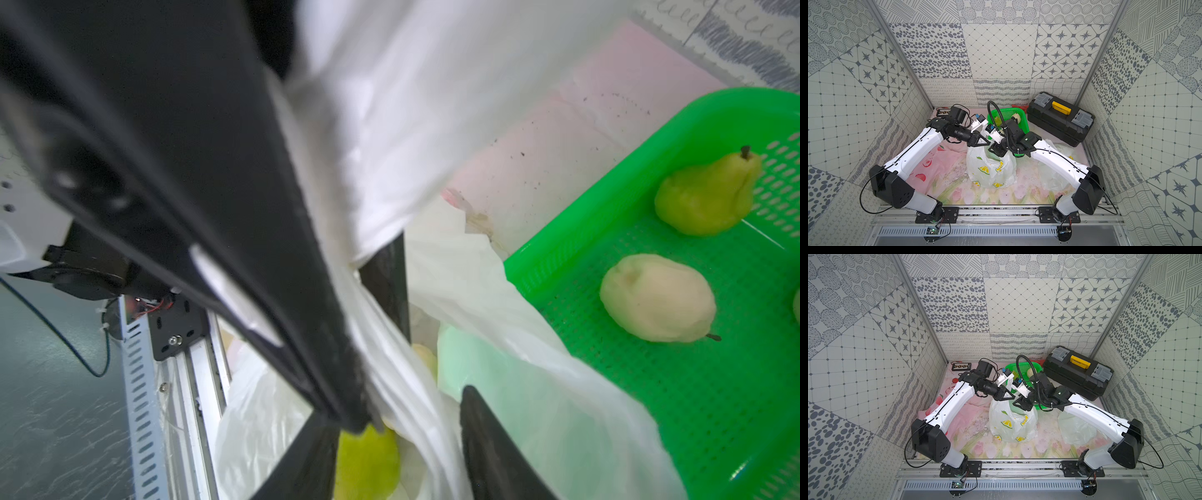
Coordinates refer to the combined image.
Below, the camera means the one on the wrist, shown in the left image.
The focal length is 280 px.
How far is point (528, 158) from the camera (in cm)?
36.5
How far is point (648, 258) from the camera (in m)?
0.24
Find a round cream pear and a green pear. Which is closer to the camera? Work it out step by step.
Round cream pear: pixel (657, 299), depth ≈ 22.7 cm
Green pear: pixel (704, 194), depth ≈ 25.4 cm
Comparison: 22.7 < 25.4
Closer to the camera: round cream pear
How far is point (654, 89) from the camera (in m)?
0.37
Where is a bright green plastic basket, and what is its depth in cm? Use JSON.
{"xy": [563, 242], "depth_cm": 24.5}
